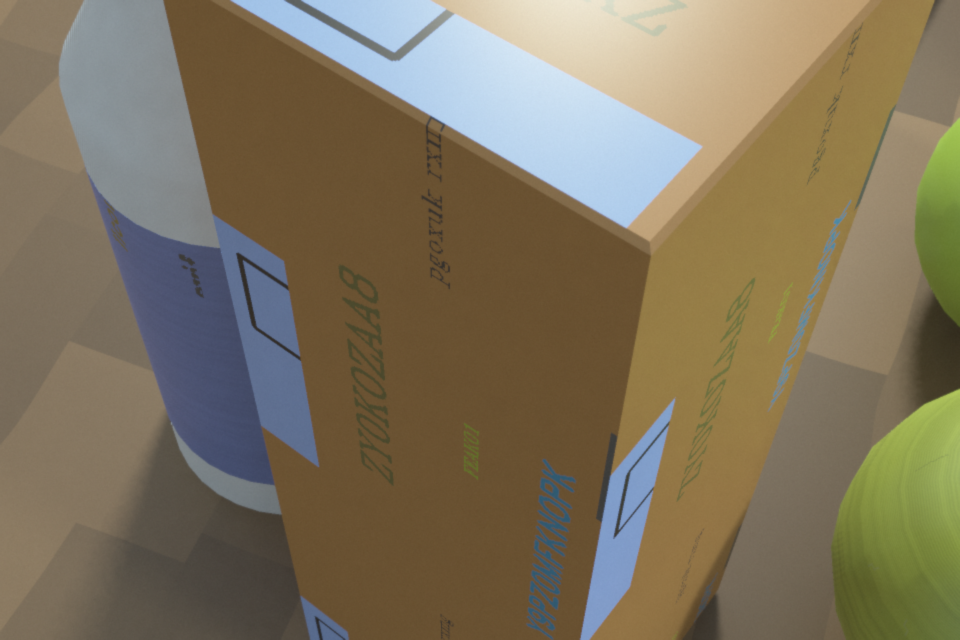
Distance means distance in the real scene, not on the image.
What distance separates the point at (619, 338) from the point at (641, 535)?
2.6 in.
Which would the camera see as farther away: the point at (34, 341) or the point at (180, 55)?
The point at (34, 341).
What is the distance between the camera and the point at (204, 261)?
9.8 in.
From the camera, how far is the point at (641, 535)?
7.9 in.
